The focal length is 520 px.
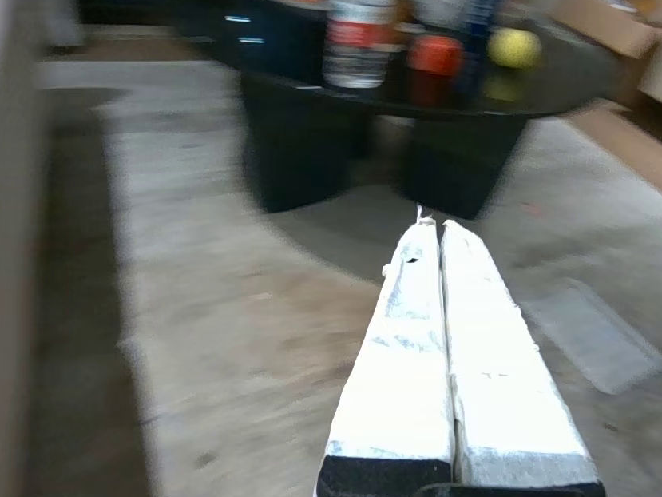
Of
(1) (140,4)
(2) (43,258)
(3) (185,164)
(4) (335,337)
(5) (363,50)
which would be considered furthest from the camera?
(1) (140,4)

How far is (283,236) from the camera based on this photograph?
3.921 ft

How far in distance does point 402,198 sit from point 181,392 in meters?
0.754

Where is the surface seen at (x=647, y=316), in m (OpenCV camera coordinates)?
(0.718, 0.153, 1.091)

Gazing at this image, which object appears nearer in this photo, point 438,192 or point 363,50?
point 363,50

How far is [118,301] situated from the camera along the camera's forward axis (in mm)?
1008

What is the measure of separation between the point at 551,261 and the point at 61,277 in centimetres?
106.3

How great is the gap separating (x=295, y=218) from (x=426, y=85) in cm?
51.9

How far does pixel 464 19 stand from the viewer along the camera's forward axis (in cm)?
106.6

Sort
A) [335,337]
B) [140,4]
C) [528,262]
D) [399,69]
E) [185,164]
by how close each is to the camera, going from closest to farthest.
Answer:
[399,69] → [335,337] → [528,262] → [185,164] → [140,4]

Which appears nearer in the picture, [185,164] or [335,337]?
[335,337]

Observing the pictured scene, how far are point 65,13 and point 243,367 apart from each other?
1504 mm

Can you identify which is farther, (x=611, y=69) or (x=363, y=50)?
(x=611, y=69)

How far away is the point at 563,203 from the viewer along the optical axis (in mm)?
1425

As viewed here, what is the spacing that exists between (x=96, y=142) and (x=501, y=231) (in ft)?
3.551

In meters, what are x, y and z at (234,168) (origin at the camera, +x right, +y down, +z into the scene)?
(-0.248, -0.206, 1.394)

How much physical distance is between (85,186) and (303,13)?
2.129 ft

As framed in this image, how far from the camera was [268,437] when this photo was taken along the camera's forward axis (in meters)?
0.810

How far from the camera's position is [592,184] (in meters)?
1.536

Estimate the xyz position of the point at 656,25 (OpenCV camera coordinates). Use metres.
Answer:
(1.283, -0.883, 1.917)

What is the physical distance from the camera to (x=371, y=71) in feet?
2.564

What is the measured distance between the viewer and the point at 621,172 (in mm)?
1616

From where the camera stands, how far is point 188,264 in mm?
1100
